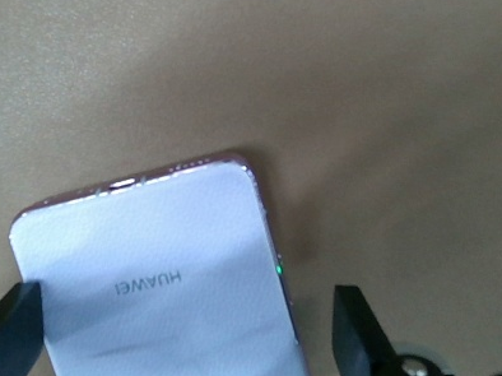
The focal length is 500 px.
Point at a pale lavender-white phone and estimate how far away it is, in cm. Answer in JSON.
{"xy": [156, 265], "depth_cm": 14.5}
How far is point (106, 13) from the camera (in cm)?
15.1
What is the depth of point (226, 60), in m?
0.153
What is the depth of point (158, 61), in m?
0.153
